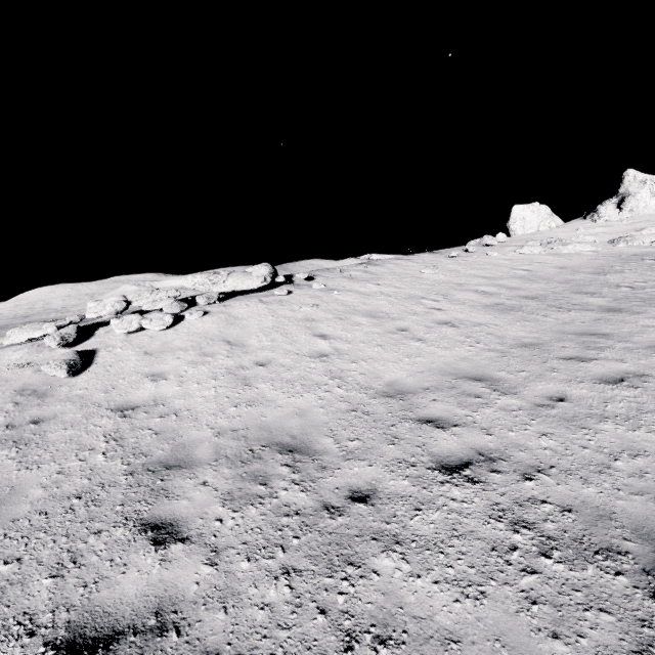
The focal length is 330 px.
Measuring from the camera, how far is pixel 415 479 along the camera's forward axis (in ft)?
14.0

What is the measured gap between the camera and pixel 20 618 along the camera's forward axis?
9.41 feet

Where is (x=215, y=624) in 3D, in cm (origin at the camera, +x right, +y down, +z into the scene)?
(-96, 254, 280)

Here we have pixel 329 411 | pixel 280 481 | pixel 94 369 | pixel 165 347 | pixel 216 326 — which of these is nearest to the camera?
pixel 280 481

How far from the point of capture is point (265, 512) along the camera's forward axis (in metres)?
3.92

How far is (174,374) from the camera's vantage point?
7.28 meters

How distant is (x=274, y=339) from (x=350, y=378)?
266 cm

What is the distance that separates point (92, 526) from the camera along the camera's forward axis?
3.78 m

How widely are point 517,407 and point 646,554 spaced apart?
2683 mm

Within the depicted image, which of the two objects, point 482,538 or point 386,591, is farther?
point 482,538

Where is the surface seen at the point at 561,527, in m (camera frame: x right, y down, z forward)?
(2.48, 2.13, 3.48)

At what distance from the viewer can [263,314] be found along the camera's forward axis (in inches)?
408

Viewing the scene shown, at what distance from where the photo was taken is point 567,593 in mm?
2850

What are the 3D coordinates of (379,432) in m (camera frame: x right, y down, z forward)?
(0.83, 1.69, 5.28)

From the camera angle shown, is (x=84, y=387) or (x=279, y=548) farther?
(x=84, y=387)

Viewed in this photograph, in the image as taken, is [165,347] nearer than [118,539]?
No

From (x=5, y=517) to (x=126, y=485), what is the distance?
126 cm

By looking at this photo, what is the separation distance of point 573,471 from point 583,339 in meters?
5.33

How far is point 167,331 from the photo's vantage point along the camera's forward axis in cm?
931

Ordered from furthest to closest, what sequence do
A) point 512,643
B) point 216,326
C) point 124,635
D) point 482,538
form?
point 216,326 → point 482,538 → point 124,635 → point 512,643

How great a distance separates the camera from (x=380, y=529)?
3.60 m

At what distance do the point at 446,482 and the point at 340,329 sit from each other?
225 inches

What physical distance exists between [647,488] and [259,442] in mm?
5039
